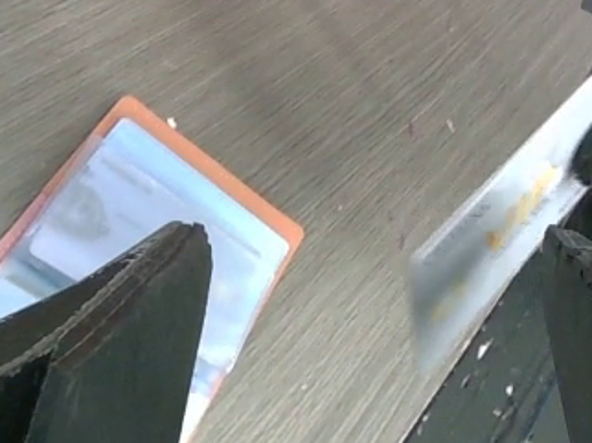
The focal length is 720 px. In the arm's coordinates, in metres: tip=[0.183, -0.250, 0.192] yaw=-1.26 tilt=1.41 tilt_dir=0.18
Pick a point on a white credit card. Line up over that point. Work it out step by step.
White credit card: at (467, 261)
Going straight down, the gripper lands at: (90, 375)
Error right in the picture ≈ 0.019 m
Error up in the picture ≈ -0.003 m
Picture right, in the arm's axes = (cos(yaw), sin(yaw)) = (cos(-1.26), sin(-1.26)) = (0.306, -0.952)
Picture up, in the arm's axes = (-sin(yaw), cos(yaw)) = (0.952, 0.306)
Move = error right × picture right + error up × picture up = 0.019 × (0.306, -0.952) + (-0.003) × (0.952, 0.306) = (0.003, -0.019) m
Target = tip + move = (0.183, -0.250) + (0.003, -0.019) = (0.186, -0.269) m
Distance to move = √(0.003² + (-0.019)²) = 0.019 m
Lined up before the move (within 0.02 m)? 0.019 < 0.02, so yes
